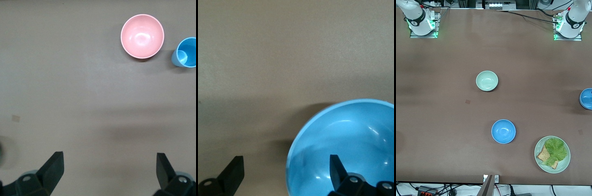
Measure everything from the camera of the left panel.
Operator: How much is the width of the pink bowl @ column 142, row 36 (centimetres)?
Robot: 13.6 centimetres
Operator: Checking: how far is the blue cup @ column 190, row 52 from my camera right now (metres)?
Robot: 0.508 metres
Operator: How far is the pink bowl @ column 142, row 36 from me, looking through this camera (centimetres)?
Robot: 52.7 centimetres
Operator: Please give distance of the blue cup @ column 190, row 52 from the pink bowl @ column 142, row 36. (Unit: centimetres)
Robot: 16.6 centimetres
